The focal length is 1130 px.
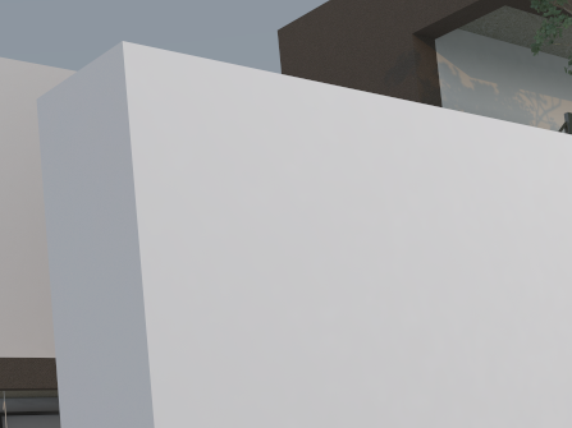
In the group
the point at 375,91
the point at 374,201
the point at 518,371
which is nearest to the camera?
the point at 374,201

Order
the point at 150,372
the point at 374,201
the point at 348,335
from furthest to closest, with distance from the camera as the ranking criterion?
the point at 374,201 → the point at 348,335 → the point at 150,372

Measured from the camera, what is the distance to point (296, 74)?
1199cm

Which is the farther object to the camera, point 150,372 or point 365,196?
point 365,196

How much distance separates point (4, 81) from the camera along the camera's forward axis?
39.3 feet

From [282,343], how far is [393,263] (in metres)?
0.59

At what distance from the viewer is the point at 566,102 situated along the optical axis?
12314 mm

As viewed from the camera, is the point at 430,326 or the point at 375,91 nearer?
the point at 430,326

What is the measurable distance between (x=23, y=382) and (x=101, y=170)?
615cm

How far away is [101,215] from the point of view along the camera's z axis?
10.6 ft

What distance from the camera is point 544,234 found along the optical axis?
437 cm

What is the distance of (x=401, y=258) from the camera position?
12.5 ft

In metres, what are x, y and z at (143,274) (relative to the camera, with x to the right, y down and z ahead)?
(-0.39, 0.16, 3.08)

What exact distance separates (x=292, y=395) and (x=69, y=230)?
83 cm

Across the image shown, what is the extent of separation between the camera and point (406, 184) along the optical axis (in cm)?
390

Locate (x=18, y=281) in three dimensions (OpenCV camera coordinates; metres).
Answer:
(-2.74, 0.67, 11.45)

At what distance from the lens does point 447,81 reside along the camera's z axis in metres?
11.1

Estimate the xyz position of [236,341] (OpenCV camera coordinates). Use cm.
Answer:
(-14, 36, 324)

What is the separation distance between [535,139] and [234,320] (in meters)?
1.72

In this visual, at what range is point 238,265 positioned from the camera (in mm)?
3316

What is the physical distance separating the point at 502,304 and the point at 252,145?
1196 mm

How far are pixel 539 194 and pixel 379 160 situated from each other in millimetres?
856

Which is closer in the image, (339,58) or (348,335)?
(348,335)
